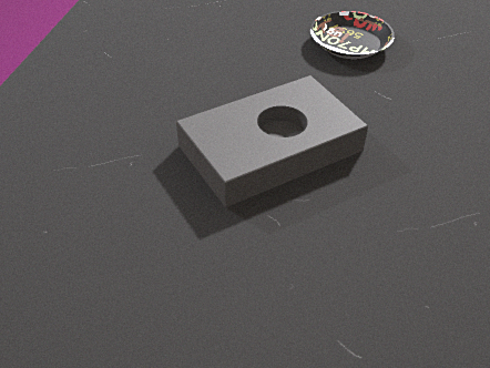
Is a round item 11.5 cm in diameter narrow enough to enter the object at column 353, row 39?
Nope
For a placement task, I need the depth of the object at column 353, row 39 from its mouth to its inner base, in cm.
Approximately 0.7 cm
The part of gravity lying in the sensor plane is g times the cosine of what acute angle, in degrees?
Approximately 44 deg
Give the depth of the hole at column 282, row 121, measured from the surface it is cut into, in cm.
Approximately 1.0 cm
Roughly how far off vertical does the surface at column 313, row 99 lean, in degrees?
Approximately 90 deg
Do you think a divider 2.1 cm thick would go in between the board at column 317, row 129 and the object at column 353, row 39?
Yep
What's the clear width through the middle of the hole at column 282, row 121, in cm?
Approximately 2.7 cm
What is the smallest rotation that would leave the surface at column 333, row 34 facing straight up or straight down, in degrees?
Approximately 1 deg
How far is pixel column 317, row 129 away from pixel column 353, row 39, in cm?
Approximately 12.2 cm
